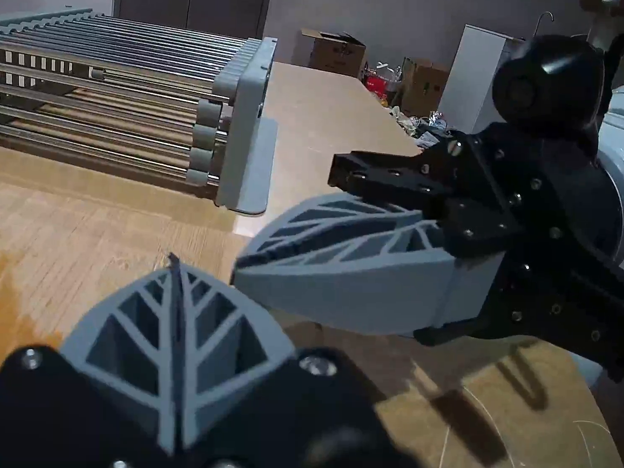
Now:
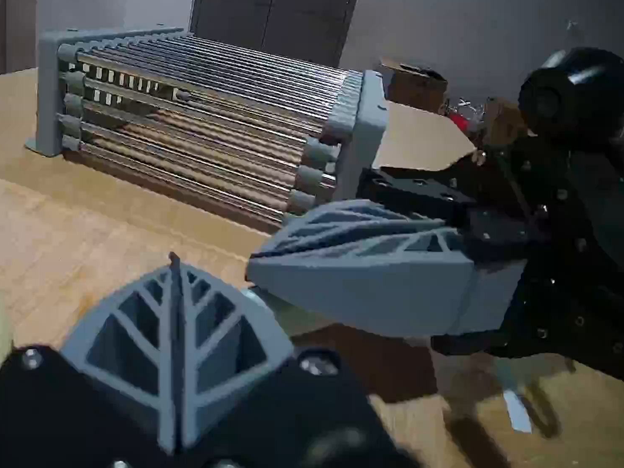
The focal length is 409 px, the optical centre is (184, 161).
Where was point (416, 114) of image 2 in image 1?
[327, 77]
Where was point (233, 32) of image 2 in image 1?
[157, 10]
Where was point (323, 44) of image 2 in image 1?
[244, 17]
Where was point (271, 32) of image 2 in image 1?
[195, 8]
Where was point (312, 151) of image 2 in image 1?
[202, 111]
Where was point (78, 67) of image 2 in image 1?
out of view
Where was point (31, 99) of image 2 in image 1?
out of view
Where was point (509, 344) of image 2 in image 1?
moved
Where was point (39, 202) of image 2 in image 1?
out of view
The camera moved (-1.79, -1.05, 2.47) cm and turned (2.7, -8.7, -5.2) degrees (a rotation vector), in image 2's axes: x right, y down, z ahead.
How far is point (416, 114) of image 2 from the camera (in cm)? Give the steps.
In image 1: (327, 77)
Lens distortion: too large to triangulate
Depth by eye ≈ 69.2 cm
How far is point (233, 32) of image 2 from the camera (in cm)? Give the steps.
In image 1: (157, 10)
Lens distortion: small
Corrected for the turn = (157, 10) rotated by (-2.7, 8.7, 5.2) degrees = (232, 32)
Shift in x = 232 − 233 = -1 px, too small to triangulate
Depth by eye ≈ 422.2 cm
